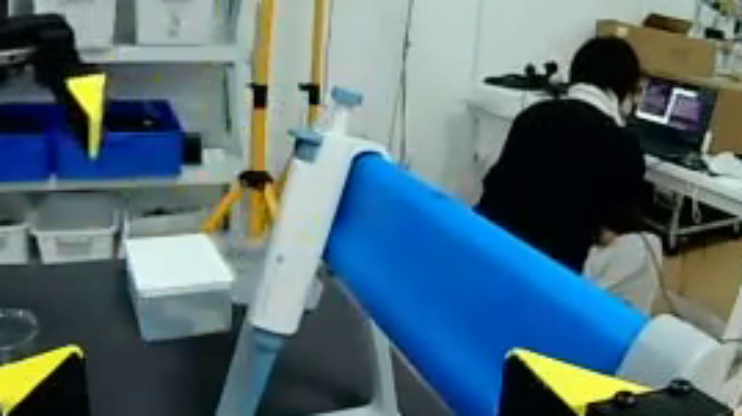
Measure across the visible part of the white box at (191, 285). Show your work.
Real span ~ 10.6 cm
Endpoints: (132, 292), (233, 281)
Span in pixels = sqrt((233 - 132)**2 + (292 - 281)**2) = 102 px
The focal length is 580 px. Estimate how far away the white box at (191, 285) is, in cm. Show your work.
Distance from the camera = focal length * real span / span in pixels = 580 * 10.6 / 102 = 60.3 cm
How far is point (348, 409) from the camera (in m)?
0.470
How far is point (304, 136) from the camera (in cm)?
31.2
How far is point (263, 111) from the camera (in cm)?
185.1
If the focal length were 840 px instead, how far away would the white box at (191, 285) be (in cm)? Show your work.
Distance from the camera = focal length * real span / span in pixels = 840 * 10.6 / 102 = 87.3 cm
